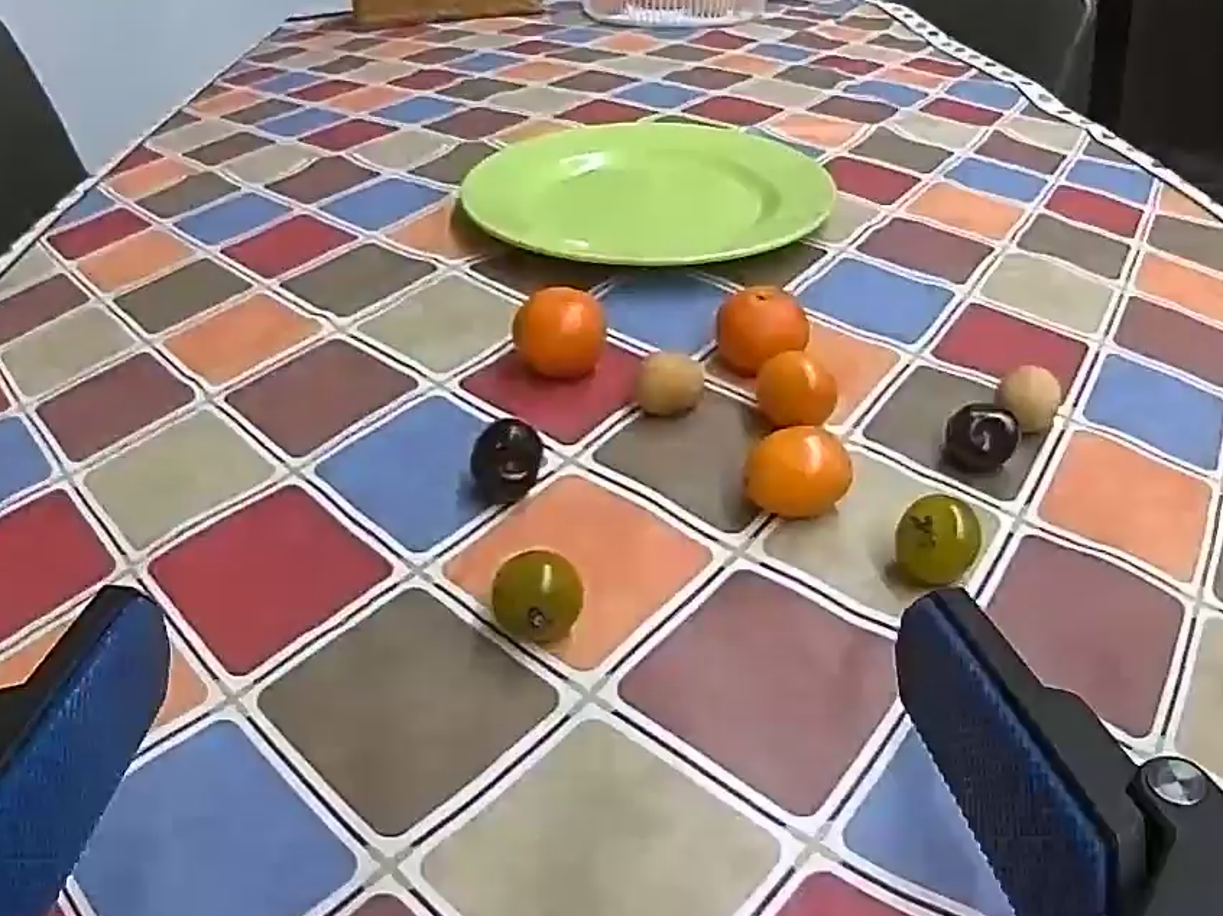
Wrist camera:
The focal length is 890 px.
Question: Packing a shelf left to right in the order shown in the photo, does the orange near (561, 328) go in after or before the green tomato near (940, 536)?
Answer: before

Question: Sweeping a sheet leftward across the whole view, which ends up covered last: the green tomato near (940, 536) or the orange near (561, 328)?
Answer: the orange

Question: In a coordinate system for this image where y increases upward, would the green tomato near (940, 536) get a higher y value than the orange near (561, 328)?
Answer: no

